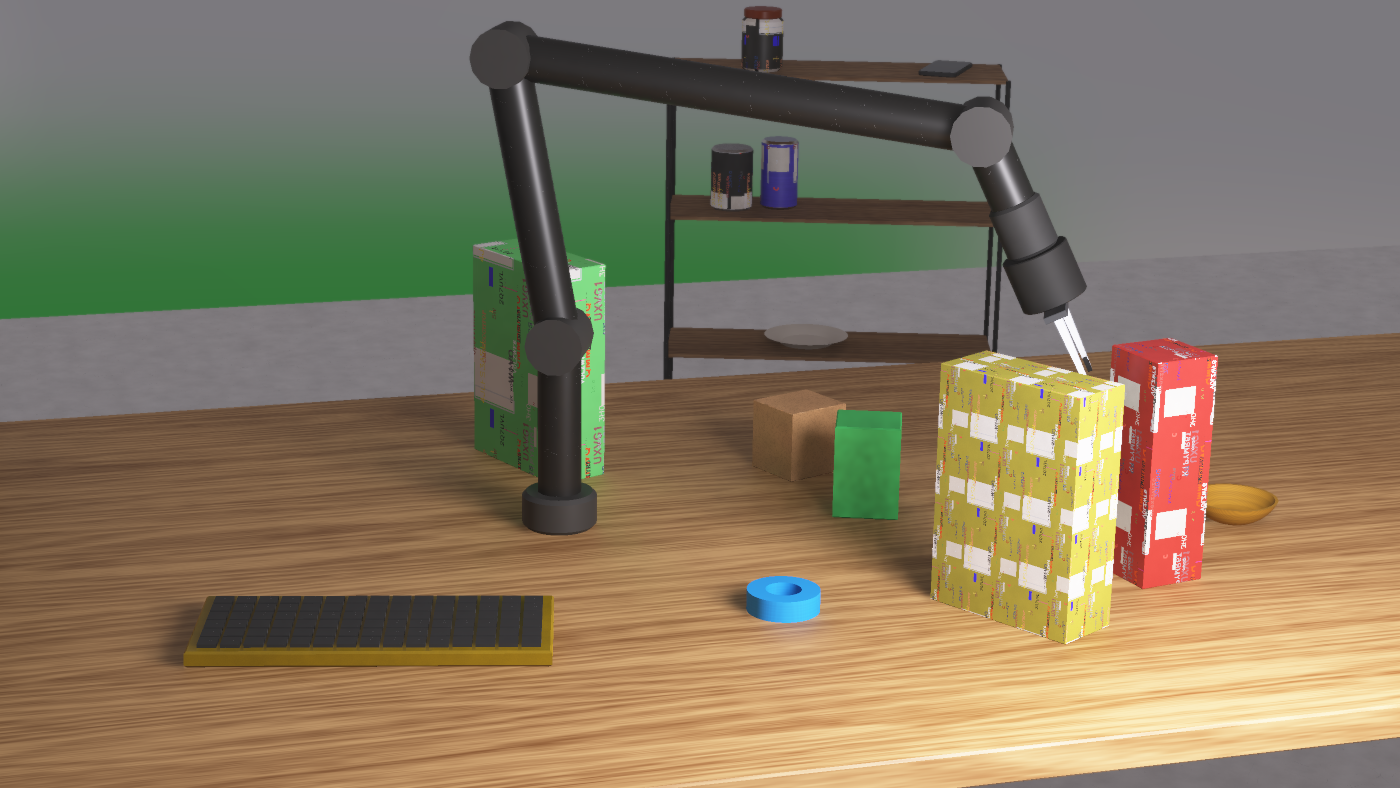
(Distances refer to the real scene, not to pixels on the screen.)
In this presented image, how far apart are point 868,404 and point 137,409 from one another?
10.919ft

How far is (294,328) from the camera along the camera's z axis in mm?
6472

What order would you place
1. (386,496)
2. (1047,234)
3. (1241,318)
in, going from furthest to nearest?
(1241,318) > (386,496) > (1047,234)

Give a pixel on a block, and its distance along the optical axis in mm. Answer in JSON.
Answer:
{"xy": [867, 464], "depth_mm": 2373}

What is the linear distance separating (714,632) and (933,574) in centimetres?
21.4

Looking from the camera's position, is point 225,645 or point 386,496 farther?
point 386,496

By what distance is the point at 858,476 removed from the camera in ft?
7.800

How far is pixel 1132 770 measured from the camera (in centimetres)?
390.9

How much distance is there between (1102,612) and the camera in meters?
2.114

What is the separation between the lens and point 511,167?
225.0 centimetres

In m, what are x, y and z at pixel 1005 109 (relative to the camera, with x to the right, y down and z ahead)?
(0.274, -0.255, 2.200)

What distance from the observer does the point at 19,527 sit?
2.327 metres

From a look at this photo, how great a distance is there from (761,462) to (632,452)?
14.5 cm

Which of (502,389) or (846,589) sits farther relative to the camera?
(502,389)

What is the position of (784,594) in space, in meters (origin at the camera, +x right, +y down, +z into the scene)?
(0.075, 0.177, 2.166)

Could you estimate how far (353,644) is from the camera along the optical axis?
2.015m

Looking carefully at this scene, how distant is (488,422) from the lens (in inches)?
100.56

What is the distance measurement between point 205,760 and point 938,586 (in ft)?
2.234
